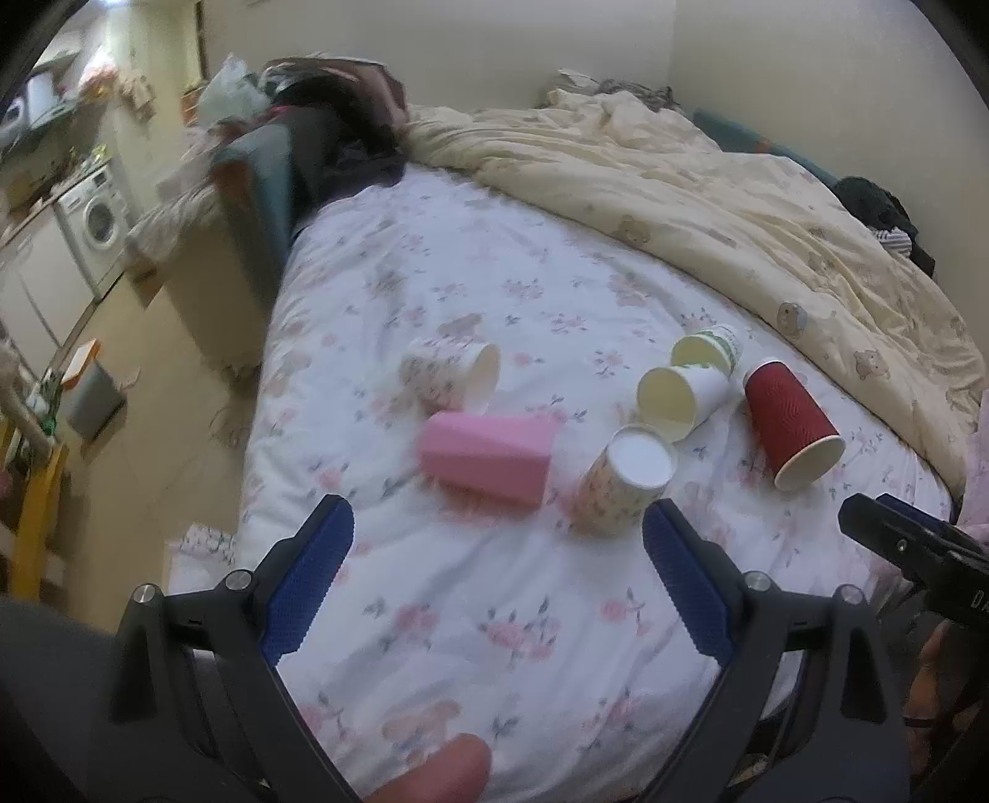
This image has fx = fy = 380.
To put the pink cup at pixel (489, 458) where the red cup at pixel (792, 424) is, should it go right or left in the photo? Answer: right
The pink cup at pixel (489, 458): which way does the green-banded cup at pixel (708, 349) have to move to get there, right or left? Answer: left
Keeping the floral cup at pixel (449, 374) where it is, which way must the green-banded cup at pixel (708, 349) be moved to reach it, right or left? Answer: left
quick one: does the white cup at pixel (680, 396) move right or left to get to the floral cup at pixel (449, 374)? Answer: left
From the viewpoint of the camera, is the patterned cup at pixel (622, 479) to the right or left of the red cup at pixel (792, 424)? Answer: left
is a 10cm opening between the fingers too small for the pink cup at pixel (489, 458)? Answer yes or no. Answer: no
